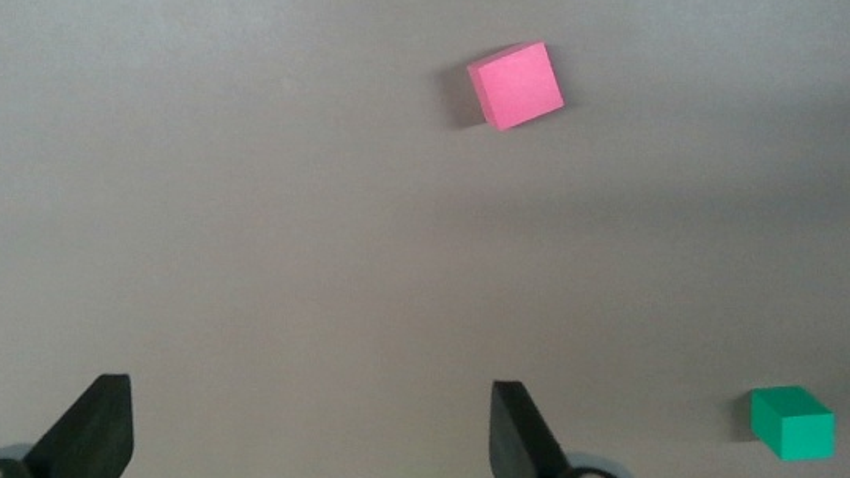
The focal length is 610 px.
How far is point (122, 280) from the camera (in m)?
0.644
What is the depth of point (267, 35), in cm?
58.3
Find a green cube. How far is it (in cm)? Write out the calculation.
Location: (792, 421)
Endpoints: (793, 387), (793, 459)
Apparent size = 459 − 387 = 72 px
Real size ≈ 7.2 cm
Depth = focal length × real size / apparent size = 610 × 7.2 / 72 = 61.0 cm
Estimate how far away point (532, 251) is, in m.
0.619
